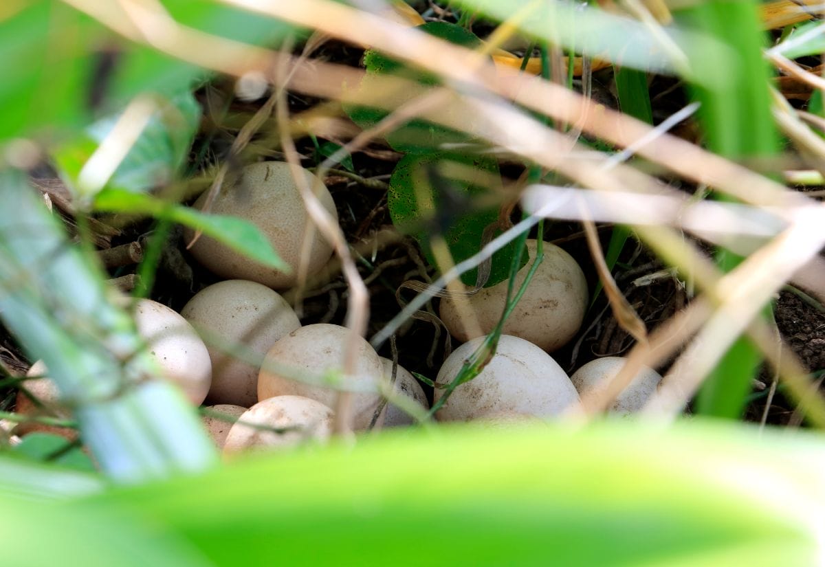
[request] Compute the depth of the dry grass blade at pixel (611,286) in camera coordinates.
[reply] 39.7 cm
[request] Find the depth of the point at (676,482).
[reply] 24.4 cm
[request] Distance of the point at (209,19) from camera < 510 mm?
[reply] yes
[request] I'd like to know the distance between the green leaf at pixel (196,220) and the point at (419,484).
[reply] 13.4 cm
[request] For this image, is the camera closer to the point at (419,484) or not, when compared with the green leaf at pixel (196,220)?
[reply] yes
